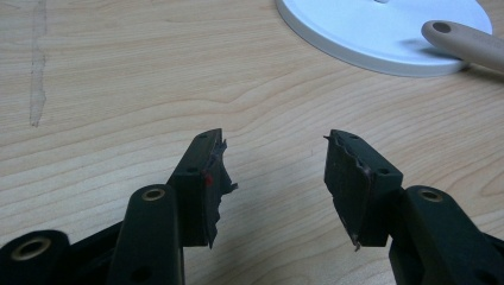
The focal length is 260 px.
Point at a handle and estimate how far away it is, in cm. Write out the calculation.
Pixel: (470, 44)
Endpoints: (460, 57), (470, 28)
Apparent size = √((470 - 460)² + (57 - 28)²) = 31 px
Physical size ≈ 2.2 cm
Depth = focal length · physical size / apparent size = 260 · 2.2 / 31 = 18.5 cm
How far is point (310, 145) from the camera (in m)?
0.16
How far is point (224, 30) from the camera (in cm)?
22.3
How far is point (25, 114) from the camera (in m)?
0.16
